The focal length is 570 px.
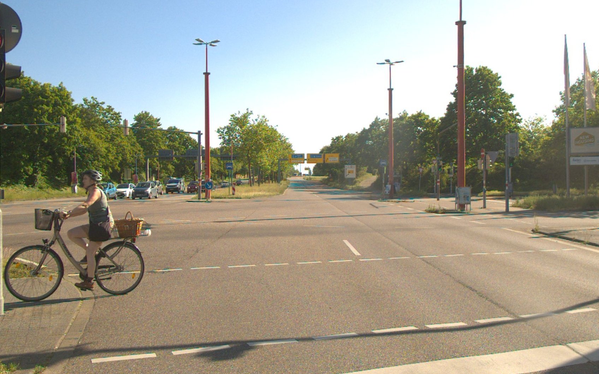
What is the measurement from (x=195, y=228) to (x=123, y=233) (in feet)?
35.0

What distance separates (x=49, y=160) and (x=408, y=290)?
6715cm

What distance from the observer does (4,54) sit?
634cm

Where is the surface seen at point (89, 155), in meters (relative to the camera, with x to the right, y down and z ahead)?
(-27.45, -3.88, 74.01)

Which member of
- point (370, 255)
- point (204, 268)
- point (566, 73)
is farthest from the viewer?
point (566, 73)

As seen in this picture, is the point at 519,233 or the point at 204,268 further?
the point at 519,233

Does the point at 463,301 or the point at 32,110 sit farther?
the point at 32,110

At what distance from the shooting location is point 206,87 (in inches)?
1877

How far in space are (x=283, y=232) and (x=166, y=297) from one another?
9.58 m

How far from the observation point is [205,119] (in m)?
47.7

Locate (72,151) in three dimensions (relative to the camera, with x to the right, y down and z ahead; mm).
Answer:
(-29102, -4361, 72748)

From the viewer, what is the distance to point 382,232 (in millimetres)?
17933

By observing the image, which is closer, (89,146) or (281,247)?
(281,247)

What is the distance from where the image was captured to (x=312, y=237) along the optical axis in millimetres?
15921

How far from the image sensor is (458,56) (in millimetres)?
32146

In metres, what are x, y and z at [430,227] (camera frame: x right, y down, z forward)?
(4.50, 1.33, 19.68)

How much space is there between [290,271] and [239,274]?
0.92 metres

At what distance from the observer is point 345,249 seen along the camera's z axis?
523 inches

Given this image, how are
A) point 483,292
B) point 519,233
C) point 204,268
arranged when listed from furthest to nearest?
point 519,233 → point 204,268 → point 483,292

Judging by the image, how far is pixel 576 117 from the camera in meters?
58.9

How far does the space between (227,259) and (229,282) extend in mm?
2625

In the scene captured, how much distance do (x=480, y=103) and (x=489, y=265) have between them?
56.9m

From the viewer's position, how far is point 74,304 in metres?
7.32
